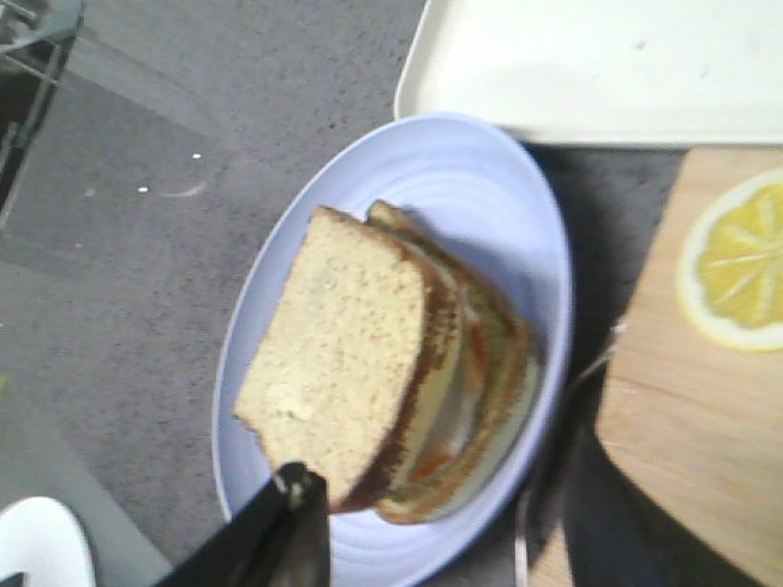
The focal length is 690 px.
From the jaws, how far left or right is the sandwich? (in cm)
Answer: left by 1.7
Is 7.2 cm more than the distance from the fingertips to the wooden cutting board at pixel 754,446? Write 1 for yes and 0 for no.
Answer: 0
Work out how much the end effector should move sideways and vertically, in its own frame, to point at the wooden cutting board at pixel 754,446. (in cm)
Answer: right by 9.1, down by 3.5
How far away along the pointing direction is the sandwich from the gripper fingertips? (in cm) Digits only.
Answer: 12.7
